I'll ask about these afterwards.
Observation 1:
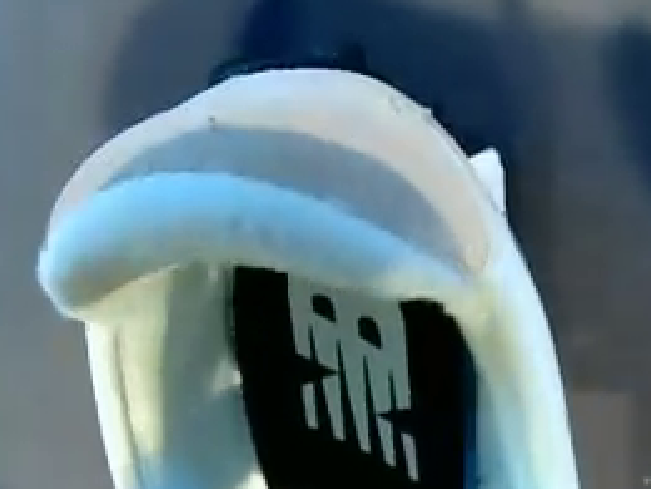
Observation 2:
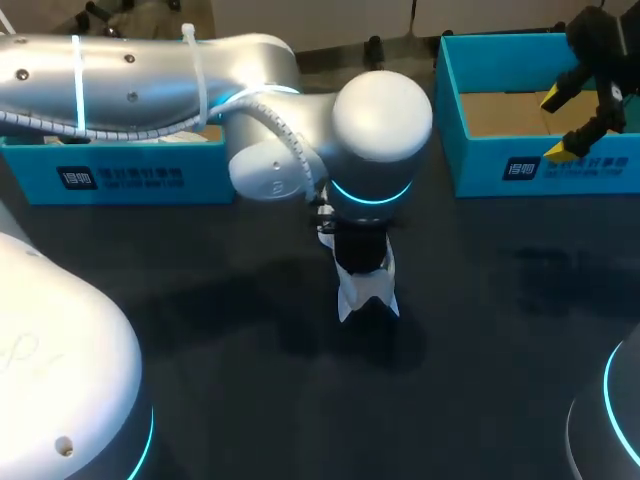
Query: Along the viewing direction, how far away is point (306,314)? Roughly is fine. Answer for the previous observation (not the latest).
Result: 125 mm
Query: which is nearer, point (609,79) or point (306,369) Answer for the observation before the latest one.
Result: Point (306,369)
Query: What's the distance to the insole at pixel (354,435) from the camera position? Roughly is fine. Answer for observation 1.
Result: 123 mm
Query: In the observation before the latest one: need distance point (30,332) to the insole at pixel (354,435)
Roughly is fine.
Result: 143 mm
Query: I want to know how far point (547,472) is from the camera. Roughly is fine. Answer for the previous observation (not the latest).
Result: 74 mm
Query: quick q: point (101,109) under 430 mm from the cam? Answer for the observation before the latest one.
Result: Yep
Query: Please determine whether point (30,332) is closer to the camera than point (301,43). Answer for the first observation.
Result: Nope
